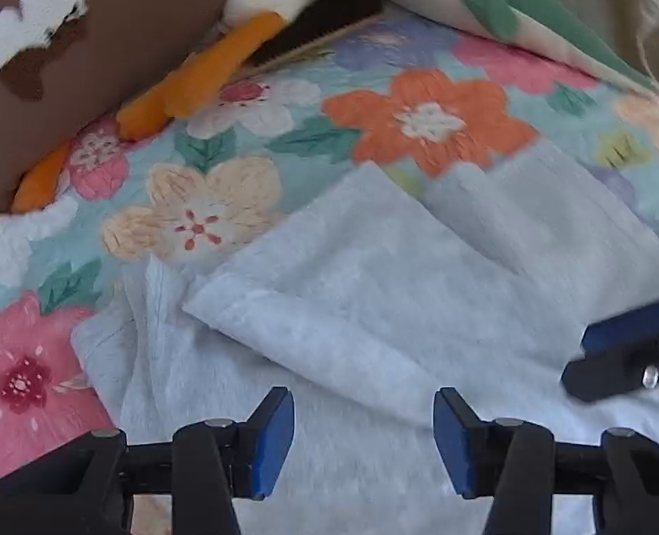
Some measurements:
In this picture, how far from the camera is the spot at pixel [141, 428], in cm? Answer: Around 23.6 cm
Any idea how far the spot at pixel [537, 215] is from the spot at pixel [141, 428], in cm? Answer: Around 28.9 cm
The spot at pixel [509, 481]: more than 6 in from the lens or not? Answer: No
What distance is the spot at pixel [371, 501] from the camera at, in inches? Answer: Around 8.7 in
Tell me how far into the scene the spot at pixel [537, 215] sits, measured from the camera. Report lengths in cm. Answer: Around 34.6 cm
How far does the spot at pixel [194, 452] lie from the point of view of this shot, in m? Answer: Around 0.088 m
